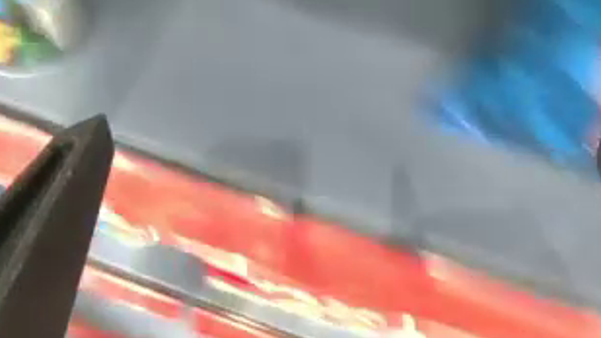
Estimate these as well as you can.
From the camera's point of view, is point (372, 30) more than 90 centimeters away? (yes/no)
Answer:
no
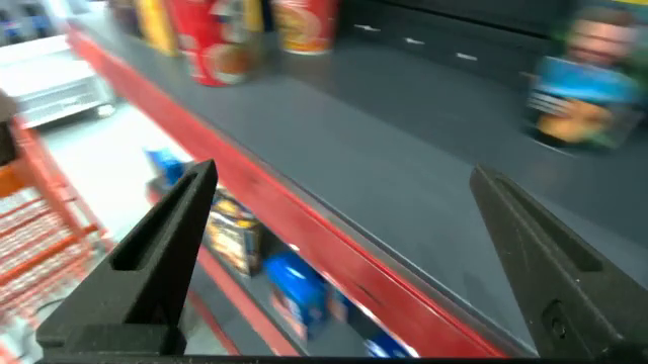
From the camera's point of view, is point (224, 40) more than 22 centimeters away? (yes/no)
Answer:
yes
